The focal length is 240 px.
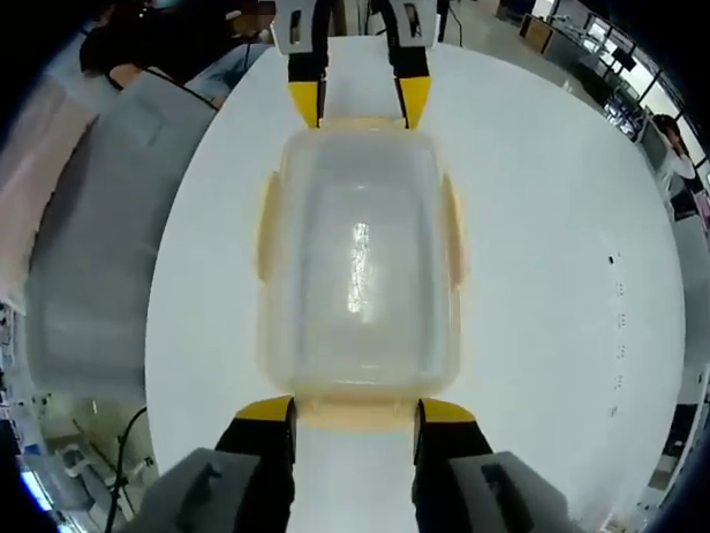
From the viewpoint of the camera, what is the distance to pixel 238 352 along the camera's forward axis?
0.19 metres

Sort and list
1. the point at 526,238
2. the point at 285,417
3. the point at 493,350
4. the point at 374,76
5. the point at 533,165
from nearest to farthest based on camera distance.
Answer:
the point at 285,417
the point at 493,350
the point at 526,238
the point at 533,165
the point at 374,76

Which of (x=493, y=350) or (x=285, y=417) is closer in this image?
(x=285, y=417)

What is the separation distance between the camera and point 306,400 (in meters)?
0.10

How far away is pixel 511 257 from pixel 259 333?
24.4 cm

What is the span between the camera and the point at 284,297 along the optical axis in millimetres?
199

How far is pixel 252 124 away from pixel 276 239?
0.631 ft

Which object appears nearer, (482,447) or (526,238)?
(482,447)

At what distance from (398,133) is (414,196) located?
90mm

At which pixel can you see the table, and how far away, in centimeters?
(559, 240), 20.4 centimeters

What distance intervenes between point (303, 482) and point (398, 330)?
6.67 inches

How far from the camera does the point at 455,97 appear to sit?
0.888 feet

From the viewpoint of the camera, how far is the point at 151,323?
0.20 m

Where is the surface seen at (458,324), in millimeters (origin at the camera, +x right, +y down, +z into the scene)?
(87, 48, 188)

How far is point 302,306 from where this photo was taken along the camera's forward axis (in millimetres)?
196

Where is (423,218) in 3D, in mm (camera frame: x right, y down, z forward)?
(63, -44, 215)

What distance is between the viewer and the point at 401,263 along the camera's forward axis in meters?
0.20

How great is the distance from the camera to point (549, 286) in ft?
0.63
